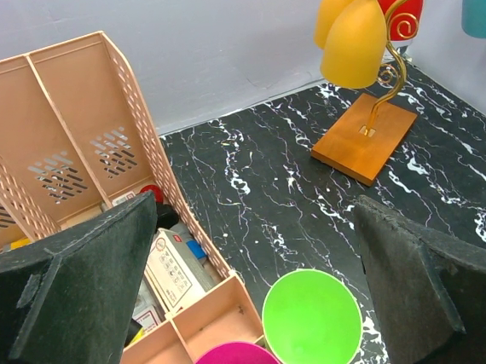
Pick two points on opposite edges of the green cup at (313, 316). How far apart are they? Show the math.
True size ~ 8.2 cm
Opposite edges: (263, 316), (361, 316)
Size in the image = 361 - 263 = 98 px
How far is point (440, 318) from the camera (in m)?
0.08
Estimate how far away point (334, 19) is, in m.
0.49
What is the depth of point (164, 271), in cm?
42.0
